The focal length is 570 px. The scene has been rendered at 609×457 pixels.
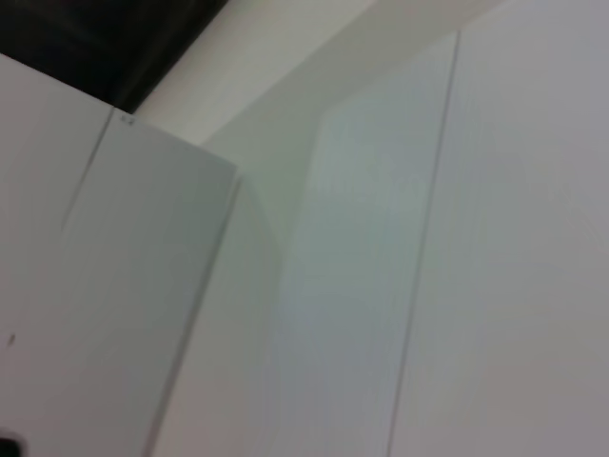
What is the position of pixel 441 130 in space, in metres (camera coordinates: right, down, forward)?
(0.208, -0.160, 0.922)

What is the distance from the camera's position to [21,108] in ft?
4.774

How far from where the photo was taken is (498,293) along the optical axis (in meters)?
0.704

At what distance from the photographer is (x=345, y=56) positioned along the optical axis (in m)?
1.384

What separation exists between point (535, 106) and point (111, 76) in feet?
12.995

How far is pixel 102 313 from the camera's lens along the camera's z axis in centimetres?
143.4

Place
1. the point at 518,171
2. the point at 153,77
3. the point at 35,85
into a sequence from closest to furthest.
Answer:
the point at 518,171 < the point at 35,85 < the point at 153,77

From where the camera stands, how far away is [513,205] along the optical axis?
2.426 feet

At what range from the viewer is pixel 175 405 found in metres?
1.401

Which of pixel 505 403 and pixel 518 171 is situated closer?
pixel 505 403

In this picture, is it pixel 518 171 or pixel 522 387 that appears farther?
pixel 518 171

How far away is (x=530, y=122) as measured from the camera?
2.535 ft

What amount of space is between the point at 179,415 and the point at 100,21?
324.5 cm

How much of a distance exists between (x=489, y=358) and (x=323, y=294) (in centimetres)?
37.9

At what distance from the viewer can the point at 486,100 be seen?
86.1cm

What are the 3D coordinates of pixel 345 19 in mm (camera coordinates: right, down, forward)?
(89, -539, 1474)

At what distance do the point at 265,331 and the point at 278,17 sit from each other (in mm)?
1241

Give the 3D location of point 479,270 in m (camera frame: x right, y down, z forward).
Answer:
(0.216, 0.051, 0.742)

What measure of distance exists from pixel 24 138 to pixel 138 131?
28.0 cm

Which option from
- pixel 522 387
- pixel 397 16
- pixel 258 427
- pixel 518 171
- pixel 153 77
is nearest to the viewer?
pixel 522 387

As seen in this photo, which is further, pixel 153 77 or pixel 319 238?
pixel 153 77

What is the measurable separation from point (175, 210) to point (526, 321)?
1117 millimetres

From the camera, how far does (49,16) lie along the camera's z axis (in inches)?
152.51
